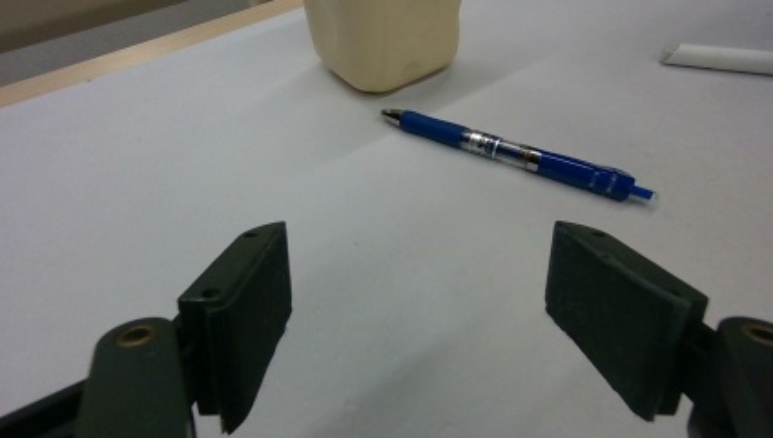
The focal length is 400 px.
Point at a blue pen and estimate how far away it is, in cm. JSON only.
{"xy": [608, 181], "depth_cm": 18.7}
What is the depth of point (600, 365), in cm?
8.2
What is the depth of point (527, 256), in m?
0.174
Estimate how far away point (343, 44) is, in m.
0.238
